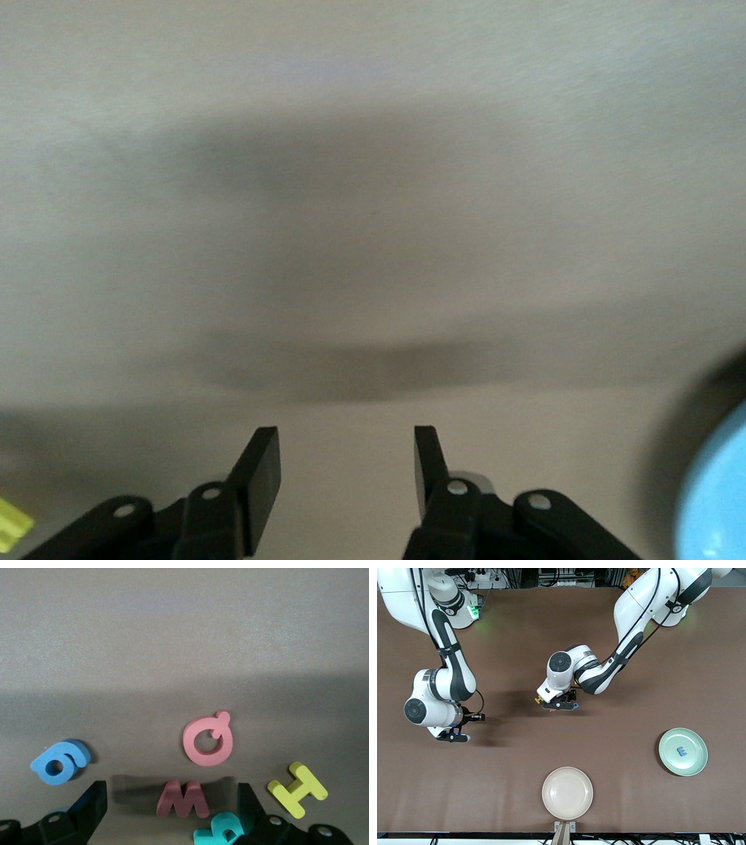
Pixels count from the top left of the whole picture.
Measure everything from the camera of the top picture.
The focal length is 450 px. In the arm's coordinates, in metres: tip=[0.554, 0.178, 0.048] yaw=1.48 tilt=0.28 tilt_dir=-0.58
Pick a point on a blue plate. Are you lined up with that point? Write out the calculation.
Blue plate: at (721, 503)
Spot straight below the gripper: (365, 373)
Gap right in the picture: about 0.159 m
Gap up in the picture: about -0.050 m
Picture right, in the arm's axes = (cos(yaw), sin(yaw)) = (cos(1.48), sin(1.48)) = (0.091, 0.996)
Picture up, in the arm's axes = (-sin(yaw), cos(yaw)) = (-0.996, 0.091)
Move = gap right * picture right + gap up * picture up = 0.159 * (0.091, 0.996) + (-0.050) * (-0.996, 0.091) = (0.064, 0.154) m
Target = tip + move = (0.554, 0.178) + (0.064, 0.154) = (0.618, 0.332) m
Distance to move = sqrt(0.064^2 + 0.154^2) = 0.167 m
Lined up (within 0.02 m)? 0.167 >= 0.02, so no
